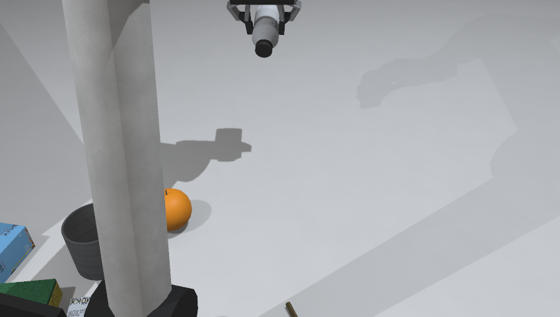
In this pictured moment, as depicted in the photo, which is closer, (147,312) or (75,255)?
(147,312)

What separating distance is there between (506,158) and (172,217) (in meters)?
0.687

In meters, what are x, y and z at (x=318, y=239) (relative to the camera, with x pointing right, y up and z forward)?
(0.065, -0.137, 0.759)

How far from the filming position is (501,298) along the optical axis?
659 millimetres

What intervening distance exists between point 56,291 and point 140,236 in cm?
33.8

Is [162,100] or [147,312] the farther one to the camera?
[162,100]

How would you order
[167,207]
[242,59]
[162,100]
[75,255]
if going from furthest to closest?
[242,59]
[162,100]
[167,207]
[75,255]

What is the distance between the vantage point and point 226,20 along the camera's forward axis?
63.92 inches

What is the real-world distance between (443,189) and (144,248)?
0.622m

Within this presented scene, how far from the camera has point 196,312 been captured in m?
0.514

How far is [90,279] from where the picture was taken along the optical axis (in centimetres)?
69.5

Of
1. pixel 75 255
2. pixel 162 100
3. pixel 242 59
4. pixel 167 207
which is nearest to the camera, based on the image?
pixel 75 255

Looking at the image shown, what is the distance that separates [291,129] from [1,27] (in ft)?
4.047

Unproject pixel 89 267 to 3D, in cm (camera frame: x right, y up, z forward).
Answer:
(-28.9, -16.6, 67.8)

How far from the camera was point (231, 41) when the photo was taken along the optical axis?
1.468 meters

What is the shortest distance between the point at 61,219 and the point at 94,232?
103mm

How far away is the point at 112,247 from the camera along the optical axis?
41.1 centimetres

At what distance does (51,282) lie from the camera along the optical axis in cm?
65.0

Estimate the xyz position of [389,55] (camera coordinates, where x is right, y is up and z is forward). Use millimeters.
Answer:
(332, 312, 1358)

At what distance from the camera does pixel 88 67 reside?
342mm

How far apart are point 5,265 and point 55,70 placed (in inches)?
30.77

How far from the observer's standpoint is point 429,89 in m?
1.182
